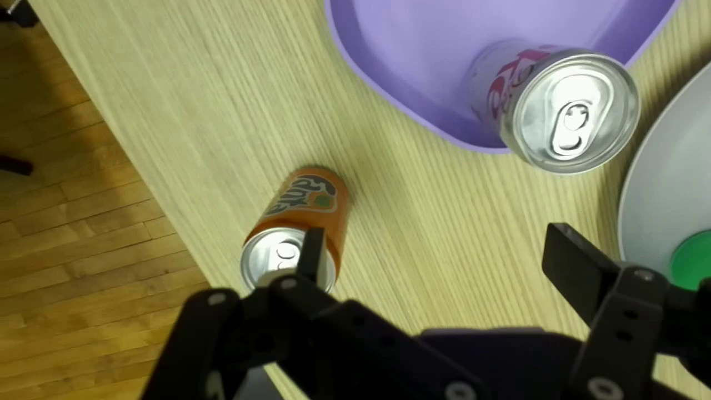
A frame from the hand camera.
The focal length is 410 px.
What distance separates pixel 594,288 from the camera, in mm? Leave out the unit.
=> 129
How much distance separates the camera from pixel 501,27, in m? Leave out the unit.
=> 0.265
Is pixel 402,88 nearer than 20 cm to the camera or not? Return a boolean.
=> False
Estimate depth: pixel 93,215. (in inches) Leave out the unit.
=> 45.3
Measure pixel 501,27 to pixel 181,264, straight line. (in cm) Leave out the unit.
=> 114.6
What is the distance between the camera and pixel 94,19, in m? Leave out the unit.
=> 0.285
